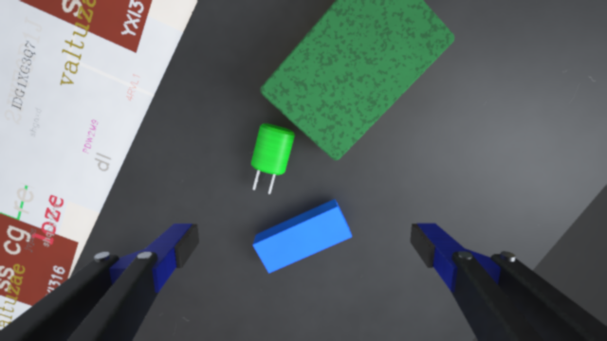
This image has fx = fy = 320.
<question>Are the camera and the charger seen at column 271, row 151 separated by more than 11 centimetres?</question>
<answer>Yes.</answer>
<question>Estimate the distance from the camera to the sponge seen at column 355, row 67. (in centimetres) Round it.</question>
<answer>Roughly 21 centimetres.</answer>
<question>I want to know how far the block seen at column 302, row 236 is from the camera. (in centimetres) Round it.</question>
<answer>Roughly 26 centimetres.</answer>
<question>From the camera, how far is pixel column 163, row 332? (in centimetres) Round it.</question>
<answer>Roughly 30 centimetres.</answer>
